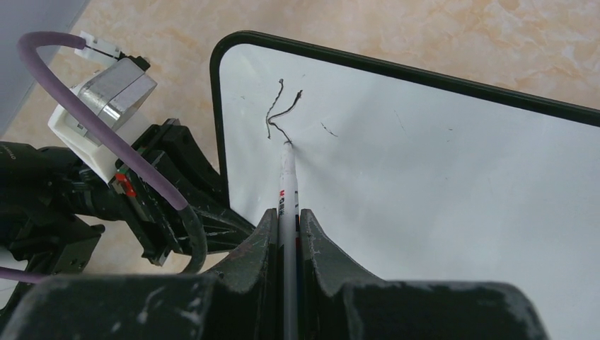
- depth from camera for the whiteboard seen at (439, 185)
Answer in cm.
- 16.6 cm.
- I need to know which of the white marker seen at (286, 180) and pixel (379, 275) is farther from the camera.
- Pixel (379, 275).
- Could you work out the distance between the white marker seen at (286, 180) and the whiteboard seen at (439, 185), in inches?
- 3.3 in.
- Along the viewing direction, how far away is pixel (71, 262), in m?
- 0.264 m.
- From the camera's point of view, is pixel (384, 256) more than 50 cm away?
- No.
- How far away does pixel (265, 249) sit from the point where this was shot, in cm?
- 8.9 cm.
